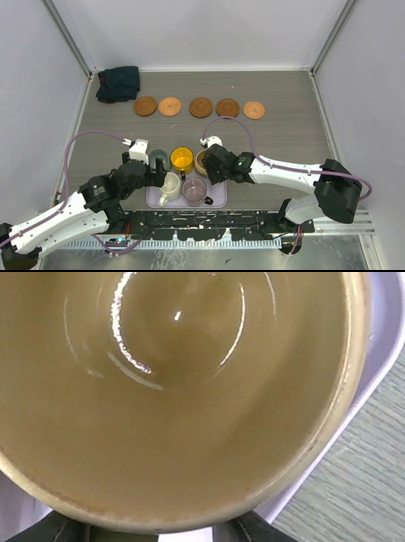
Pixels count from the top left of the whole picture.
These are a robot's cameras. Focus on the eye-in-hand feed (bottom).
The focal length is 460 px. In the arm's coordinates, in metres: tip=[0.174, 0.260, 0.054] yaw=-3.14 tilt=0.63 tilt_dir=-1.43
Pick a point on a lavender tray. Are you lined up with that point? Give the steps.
Lavender tray: at (379, 285)
Going straight down, the gripper lands at: (154, 498)
Offset right in the picture ≈ 0.075 m
Offset up in the picture ≈ 0.068 m
Picture right, in the arm's axes = (cos(yaw), sin(yaw)) = (cos(-3.14), sin(-3.14)) = (-1.000, -0.002)
Picture up, in the arm's axes = (-sin(yaw), cos(yaw)) = (0.002, -1.000)
Move = offset right × picture right + offset up × picture up = 0.075 × (-1.000, -0.002) + 0.068 × (0.002, -1.000) = (-0.075, -0.068) m
Goal = tip + move = (0.174, 0.260) + (-0.075, -0.068) = (0.099, 0.192) m
Distance to move = √((-0.075)² + (-0.068)²) = 0.101 m
Lined up (within 0.02 m)? 0.101 ≥ 0.02, so no
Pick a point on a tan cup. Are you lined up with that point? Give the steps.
Tan cup: at (144, 332)
Going straight down, the gripper lands at: (154, 498)
Offset right in the picture ≈ 0.000 m
Offset up in the picture ≈ 0.053 m
Picture right, in the arm's axes = (cos(yaw), sin(yaw)) = (cos(-3.14), sin(-3.14)) = (-1.000, -0.002)
Picture up, in the arm's axes = (-sin(yaw), cos(yaw)) = (0.002, -1.000)
Move = offset right × picture right + offset up × picture up = 0.000 × (-1.000, -0.002) + 0.053 × (0.002, -1.000) = (0.000, -0.053) m
Goal = tip + move = (0.174, 0.260) + (0.000, -0.053) = (0.174, 0.207) m
Distance to move = √(0.000² + (-0.053)²) = 0.053 m
Lined up (within 0.02 m)? 0.053 ≥ 0.02, so no
